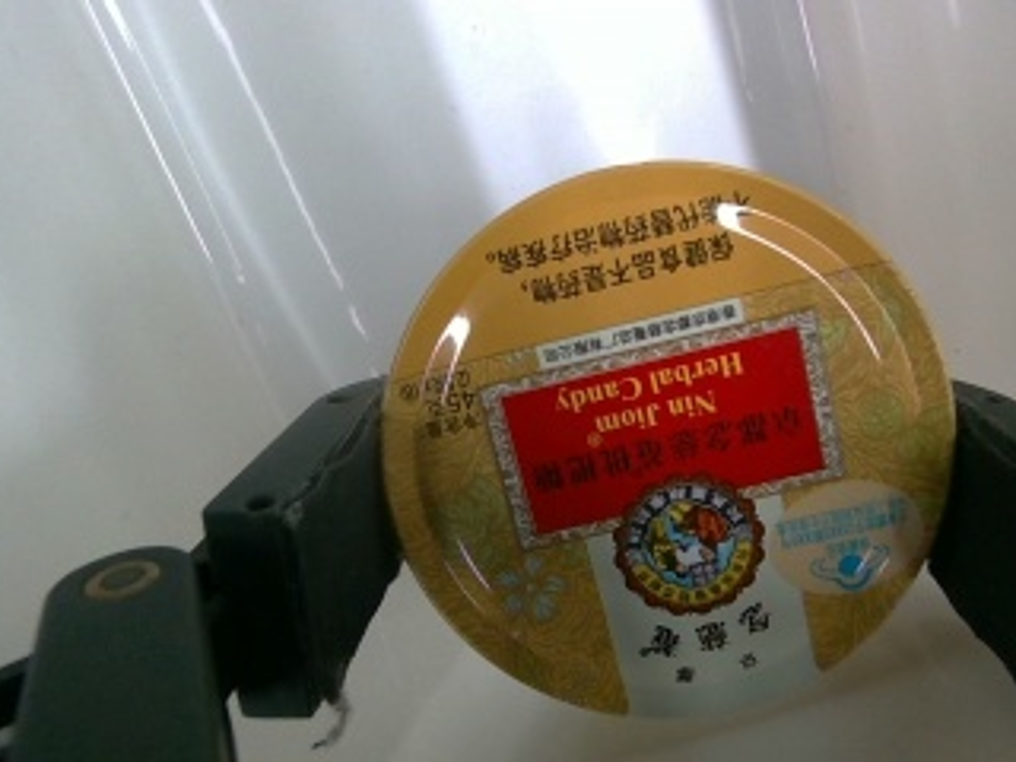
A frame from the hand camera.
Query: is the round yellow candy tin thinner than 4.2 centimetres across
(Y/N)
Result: N
